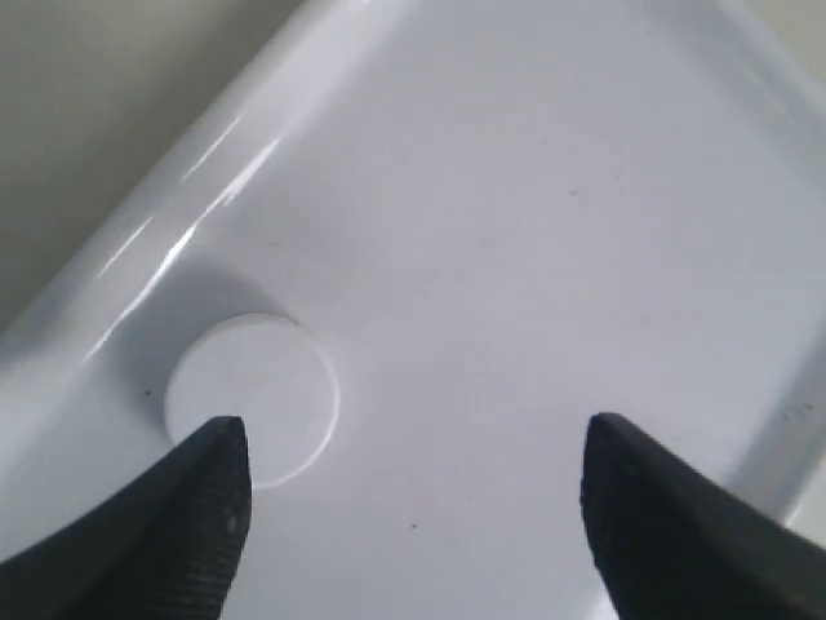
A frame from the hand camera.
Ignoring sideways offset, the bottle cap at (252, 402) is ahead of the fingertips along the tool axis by 3.1cm.
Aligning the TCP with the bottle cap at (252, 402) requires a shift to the left.
